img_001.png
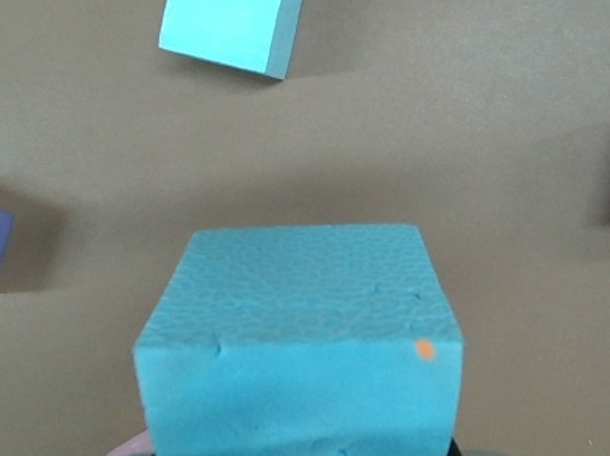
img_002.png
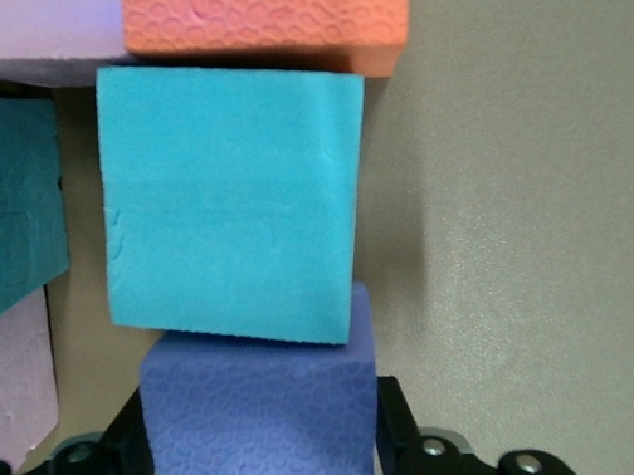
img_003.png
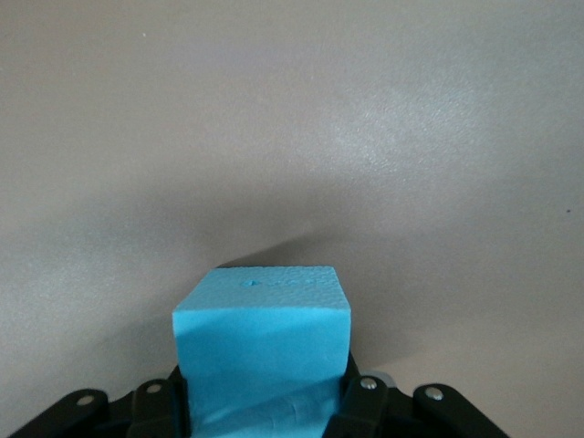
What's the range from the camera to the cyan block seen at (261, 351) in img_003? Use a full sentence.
From the look of it, the cyan block seen at (261, 351) in img_003 is 116 millimeters from the camera.
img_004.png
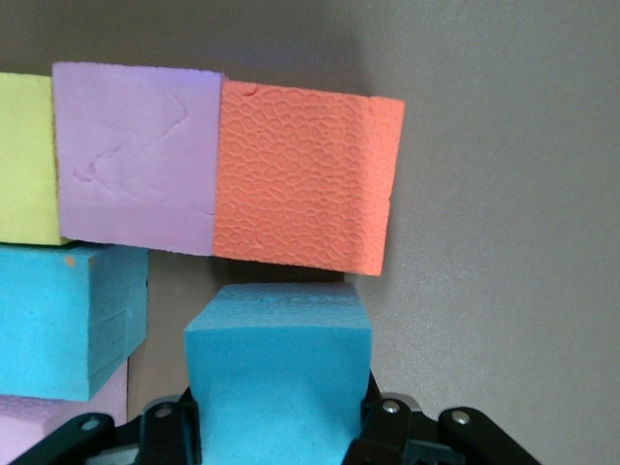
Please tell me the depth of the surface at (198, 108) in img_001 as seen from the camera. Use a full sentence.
The surface at (198, 108) in img_001 sits 379 millimeters from the camera.
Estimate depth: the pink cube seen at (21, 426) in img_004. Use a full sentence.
The z-distance from the camera to the pink cube seen at (21, 426) in img_004 is 146 millimeters.
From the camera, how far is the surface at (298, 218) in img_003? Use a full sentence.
Measured from the camera, the surface at (298, 218) in img_003 is 173 millimeters away.
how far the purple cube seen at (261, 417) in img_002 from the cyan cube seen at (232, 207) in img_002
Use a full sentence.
The purple cube seen at (261, 417) in img_002 and the cyan cube seen at (232, 207) in img_002 sit about 56 millimeters from each other.
